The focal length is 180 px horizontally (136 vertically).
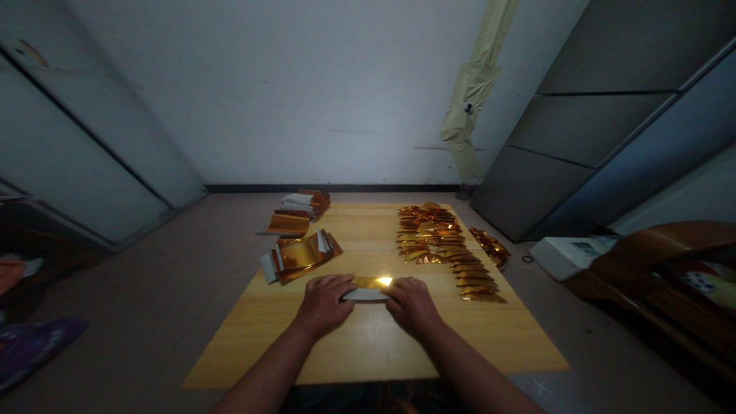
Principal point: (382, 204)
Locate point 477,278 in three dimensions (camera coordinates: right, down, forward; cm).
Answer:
(23.0, 23.7, 43.8)

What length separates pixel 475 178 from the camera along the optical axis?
188.0 cm

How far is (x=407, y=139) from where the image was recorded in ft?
4.864

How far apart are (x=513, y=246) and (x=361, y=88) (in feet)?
5.875

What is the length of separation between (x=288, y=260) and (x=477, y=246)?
517 millimetres

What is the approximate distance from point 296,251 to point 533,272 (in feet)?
4.392

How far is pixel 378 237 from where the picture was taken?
0.550 metres

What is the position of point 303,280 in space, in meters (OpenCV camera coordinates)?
(-0.182, 0.234, 0.419)

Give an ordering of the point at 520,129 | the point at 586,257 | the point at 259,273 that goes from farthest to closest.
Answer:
the point at 520,129 → the point at 586,257 → the point at 259,273

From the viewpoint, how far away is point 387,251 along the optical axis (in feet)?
1.642

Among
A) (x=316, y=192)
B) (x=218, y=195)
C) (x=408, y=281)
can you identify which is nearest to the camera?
(x=408, y=281)

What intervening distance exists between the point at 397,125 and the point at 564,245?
4.951 ft

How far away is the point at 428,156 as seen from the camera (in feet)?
5.237

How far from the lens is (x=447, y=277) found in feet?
1.429

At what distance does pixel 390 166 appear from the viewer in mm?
1633

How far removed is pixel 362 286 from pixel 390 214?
0.331 m

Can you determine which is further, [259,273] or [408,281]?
[259,273]

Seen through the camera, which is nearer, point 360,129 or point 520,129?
point 520,129

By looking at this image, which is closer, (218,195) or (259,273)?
(259,273)

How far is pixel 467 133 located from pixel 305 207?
1.528m

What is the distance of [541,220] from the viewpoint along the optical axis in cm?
108.7

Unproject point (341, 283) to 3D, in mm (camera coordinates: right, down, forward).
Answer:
(-86, 221, 380)

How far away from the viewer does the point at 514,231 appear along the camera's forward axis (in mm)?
1249
